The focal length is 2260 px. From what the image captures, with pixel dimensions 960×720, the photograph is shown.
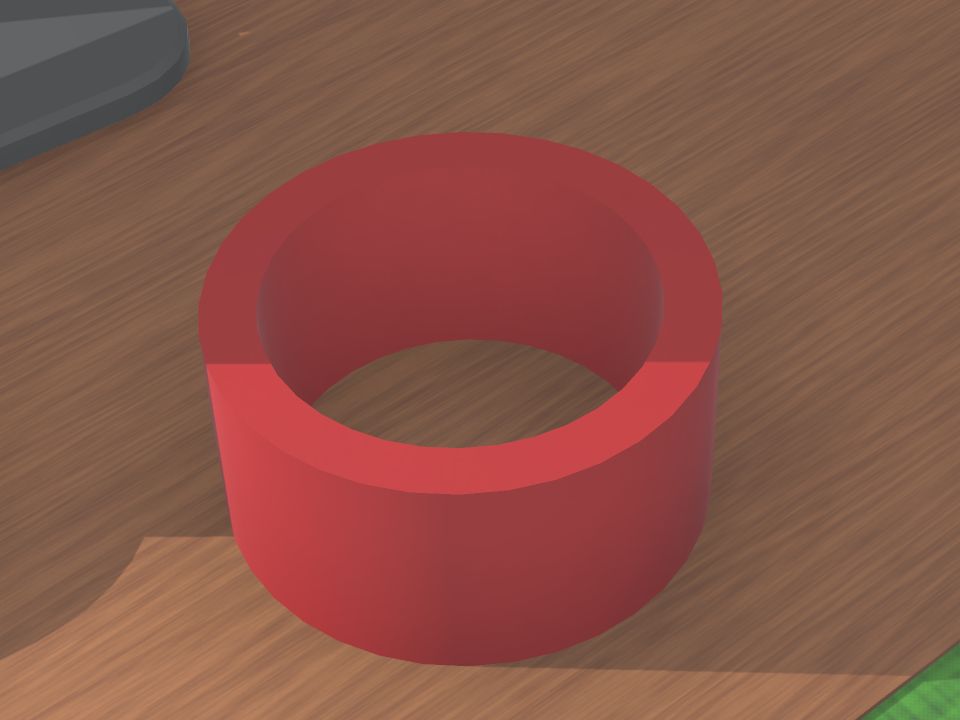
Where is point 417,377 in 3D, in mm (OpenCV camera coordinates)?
(-13, 4, 474)

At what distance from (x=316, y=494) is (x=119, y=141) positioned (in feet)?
0.540

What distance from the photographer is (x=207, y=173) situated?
1.714ft

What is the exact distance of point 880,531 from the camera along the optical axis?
44.0cm

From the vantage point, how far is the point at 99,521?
1.469 feet

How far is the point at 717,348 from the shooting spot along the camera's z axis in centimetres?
41.3

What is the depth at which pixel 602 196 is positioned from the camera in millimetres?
440

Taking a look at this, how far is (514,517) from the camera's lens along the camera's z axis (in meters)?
0.392

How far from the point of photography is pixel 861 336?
1.570 ft

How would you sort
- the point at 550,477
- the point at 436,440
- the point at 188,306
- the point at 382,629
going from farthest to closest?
1. the point at 188,306
2. the point at 436,440
3. the point at 382,629
4. the point at 550,477

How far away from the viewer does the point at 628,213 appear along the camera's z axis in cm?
43.6

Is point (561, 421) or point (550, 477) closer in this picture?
point (550, 477)

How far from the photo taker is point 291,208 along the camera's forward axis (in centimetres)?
44.0

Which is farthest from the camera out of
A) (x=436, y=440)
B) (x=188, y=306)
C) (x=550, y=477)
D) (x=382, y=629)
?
(x=188, y=306)

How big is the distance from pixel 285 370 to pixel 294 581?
0.049 m

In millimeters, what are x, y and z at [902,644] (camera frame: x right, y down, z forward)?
(79, 53, 421)

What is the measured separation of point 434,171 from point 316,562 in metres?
0.085

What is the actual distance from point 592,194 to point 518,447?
0.069 m

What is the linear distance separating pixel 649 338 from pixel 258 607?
92mm

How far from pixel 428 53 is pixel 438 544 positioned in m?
0.190

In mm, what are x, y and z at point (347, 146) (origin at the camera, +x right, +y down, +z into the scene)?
(-31, -50, 528)

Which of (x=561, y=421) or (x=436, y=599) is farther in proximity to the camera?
(x=561, y=421)
